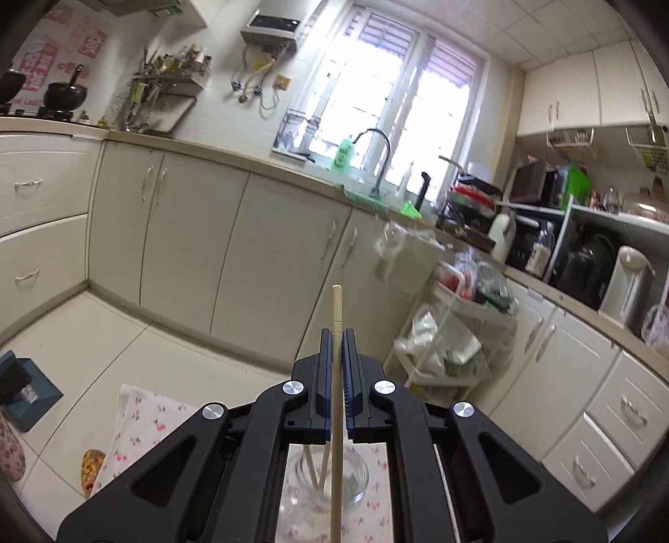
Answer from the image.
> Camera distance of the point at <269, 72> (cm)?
112.5
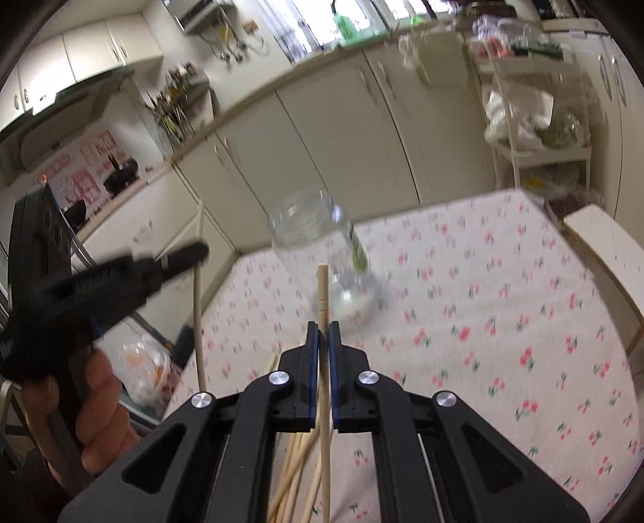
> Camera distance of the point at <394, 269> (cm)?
28.7
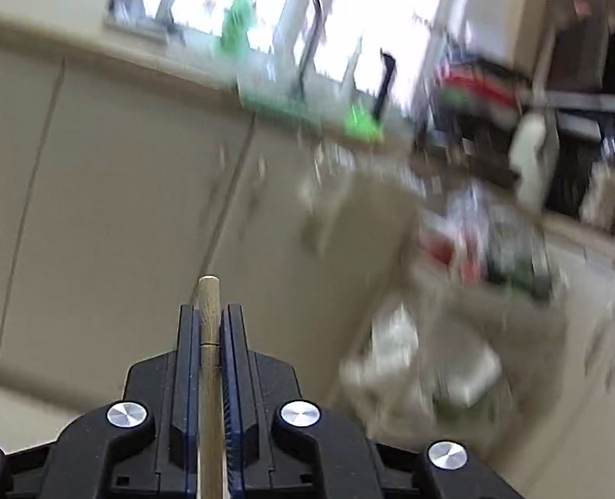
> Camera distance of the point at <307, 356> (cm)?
103.2
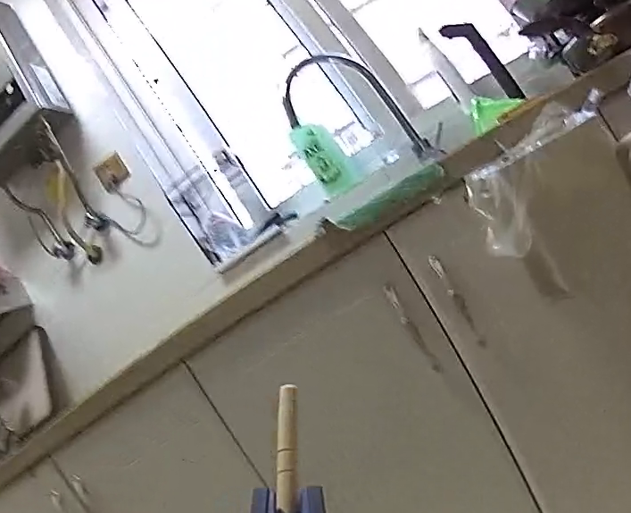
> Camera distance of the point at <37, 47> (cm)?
150.0
